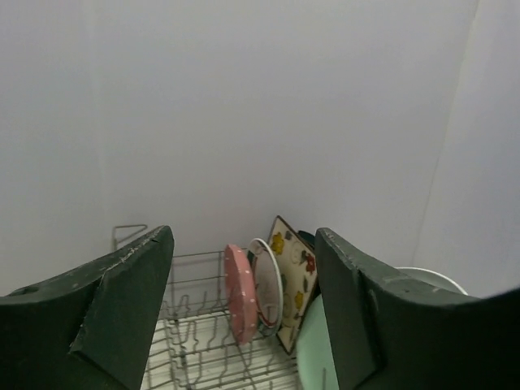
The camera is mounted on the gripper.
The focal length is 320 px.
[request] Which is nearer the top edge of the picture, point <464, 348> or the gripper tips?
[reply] The gripper tips are nearer the top of the picture than point <464, 348>.
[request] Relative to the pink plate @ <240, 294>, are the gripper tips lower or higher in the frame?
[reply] In the frame, the gripper tips appear higher than the pink plate @ <240, 294>.
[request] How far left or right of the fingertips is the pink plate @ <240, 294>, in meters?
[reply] I'd say 0.019 meters left.
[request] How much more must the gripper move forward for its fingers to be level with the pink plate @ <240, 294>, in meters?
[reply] 0.145 meters.
